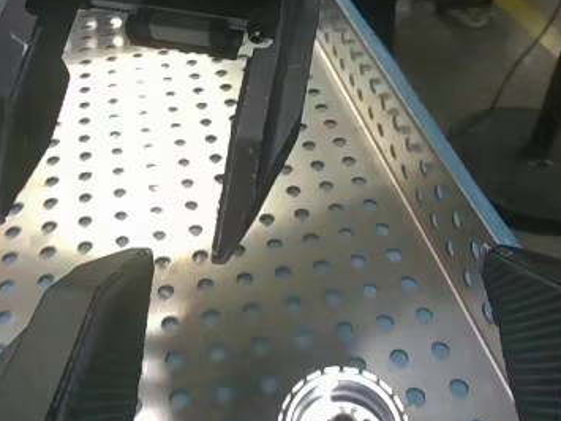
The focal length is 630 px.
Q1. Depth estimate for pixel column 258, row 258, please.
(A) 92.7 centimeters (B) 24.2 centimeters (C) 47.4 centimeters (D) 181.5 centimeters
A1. B

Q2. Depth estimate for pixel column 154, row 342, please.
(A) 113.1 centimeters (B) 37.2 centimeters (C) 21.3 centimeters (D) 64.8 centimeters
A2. C

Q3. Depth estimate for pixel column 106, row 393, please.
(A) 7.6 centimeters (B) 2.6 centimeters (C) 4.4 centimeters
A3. A

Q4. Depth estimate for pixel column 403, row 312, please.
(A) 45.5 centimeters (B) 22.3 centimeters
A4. B

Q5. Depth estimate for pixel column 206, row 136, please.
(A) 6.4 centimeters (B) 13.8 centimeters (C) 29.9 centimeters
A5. C

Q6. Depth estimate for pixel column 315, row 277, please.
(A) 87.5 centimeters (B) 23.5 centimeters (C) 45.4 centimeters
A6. B

